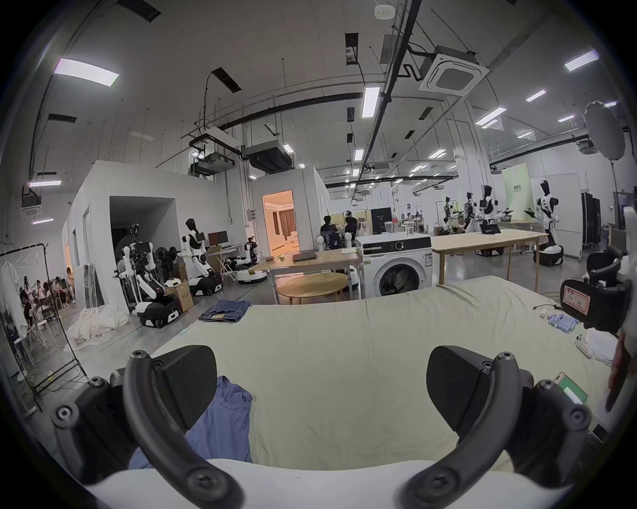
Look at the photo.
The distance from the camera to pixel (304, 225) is 6.4 metres.
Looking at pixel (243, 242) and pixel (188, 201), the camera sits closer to pixel (188, 201).
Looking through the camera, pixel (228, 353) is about 0.6 metres away.
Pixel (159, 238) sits 4.0 metres from the camera.
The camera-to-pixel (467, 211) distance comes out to 4.2 metres.
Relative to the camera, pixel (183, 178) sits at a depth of 4.1 metres.
